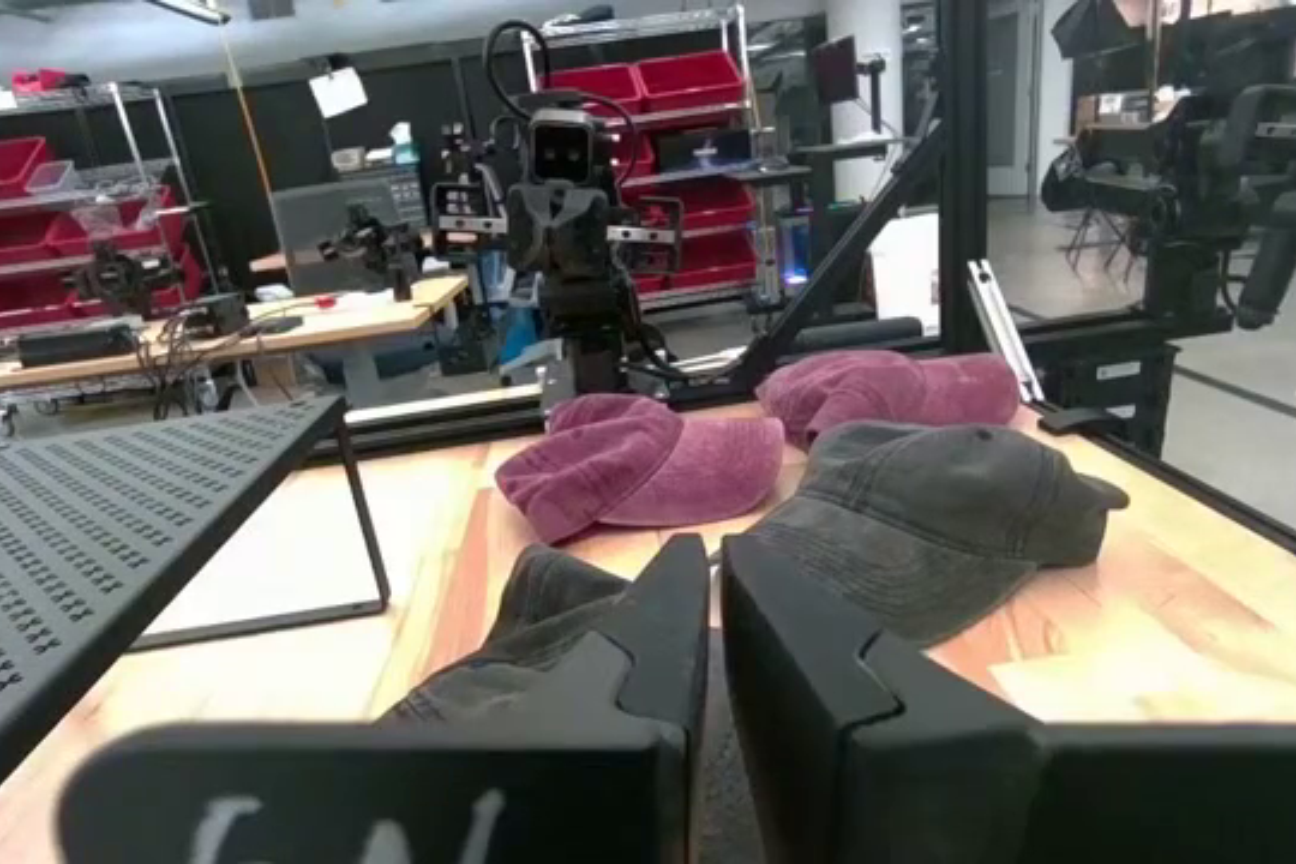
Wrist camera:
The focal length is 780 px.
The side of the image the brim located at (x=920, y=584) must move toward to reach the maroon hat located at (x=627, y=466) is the left.
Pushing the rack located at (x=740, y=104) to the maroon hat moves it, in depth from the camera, closer
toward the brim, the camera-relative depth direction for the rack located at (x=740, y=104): closer
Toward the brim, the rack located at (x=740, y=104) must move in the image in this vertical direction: down.
